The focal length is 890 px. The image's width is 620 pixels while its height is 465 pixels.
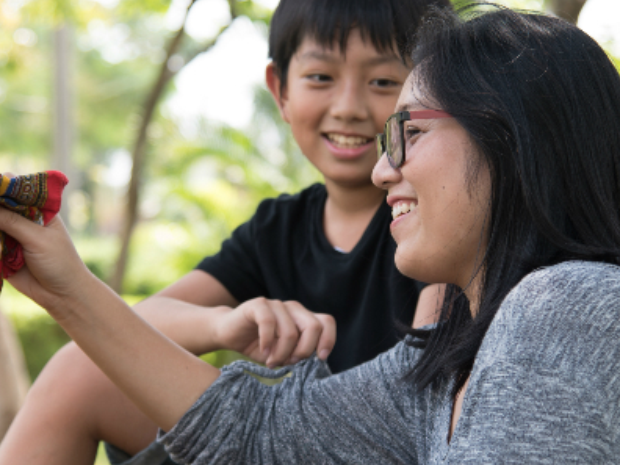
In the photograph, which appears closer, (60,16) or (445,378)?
(445,378)

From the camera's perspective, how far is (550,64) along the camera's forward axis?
56.2 inches

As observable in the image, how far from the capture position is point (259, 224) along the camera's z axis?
2.56 meters

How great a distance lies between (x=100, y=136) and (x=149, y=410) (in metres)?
30.7

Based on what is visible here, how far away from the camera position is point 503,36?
1.50 m

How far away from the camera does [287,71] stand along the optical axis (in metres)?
2.58

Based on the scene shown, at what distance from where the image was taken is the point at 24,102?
30.2 m

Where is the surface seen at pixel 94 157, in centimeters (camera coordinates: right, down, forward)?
(-999, -350, 4054)

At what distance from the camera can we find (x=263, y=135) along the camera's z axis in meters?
17.4

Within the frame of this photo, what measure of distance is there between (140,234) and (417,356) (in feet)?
56.5

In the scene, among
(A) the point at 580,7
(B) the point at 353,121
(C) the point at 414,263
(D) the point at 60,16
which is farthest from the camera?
(D) the point at 60,16

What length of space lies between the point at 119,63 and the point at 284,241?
31.4 meters

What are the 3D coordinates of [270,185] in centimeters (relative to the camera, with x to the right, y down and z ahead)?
(-46, -54, 1028)

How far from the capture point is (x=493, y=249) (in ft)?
4.70

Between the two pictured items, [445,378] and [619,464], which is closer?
[619,464]

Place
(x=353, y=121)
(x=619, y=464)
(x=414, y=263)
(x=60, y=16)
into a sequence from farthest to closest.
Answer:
(x=60, y=16) → (x=353, y=121) → (x=414, y=263) → (x=619, y=464)

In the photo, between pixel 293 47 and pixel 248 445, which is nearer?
pixel 248 445

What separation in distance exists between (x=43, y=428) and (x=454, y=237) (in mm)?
1133

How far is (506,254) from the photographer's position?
55.7 inches

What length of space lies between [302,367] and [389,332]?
43 cm

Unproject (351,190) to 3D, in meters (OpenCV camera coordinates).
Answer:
(0.11, -0.11, 2.43)

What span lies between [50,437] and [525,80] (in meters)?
1.34

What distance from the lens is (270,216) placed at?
2583mm
